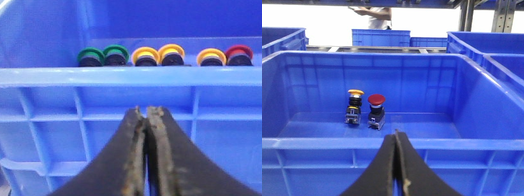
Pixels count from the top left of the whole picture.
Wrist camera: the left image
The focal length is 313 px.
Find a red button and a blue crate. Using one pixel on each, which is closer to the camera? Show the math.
Red button: pixel (239, 53), depth ≈ 40.9 cm
Blue crate: pixel (132, 75), depth ≈ 16.6 cm
Comparison: 16.6 < 40.9
Closer: blue crate
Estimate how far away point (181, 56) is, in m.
0.409
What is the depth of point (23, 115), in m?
0.180
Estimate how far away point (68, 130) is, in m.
0.190
